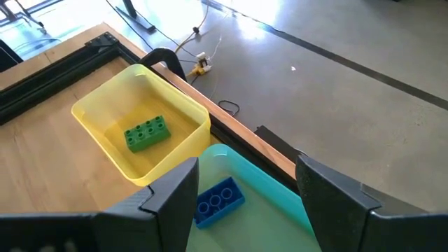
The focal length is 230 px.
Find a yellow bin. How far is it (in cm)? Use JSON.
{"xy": [136, 97], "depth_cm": 40.6}
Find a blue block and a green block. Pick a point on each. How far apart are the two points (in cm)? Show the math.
Blue block: pixel (221, 199), depth ~ 27.4 cm
Green block: pixel (150, 132), depth ~ 34.4 cm
Difference across the image ~ 13.6 cm
Depth difference = 34.4 - 27.4 = 7.0 cm
Distance = sqrt(difference across the image**2 + depth difference**2) = sqrt(13.6**2 + 7.0**2) = 15.3 cm
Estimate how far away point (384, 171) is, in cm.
117.8
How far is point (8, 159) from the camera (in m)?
0.376
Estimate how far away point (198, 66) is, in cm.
176.9
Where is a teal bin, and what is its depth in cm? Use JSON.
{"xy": [267, 226], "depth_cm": 27.1}
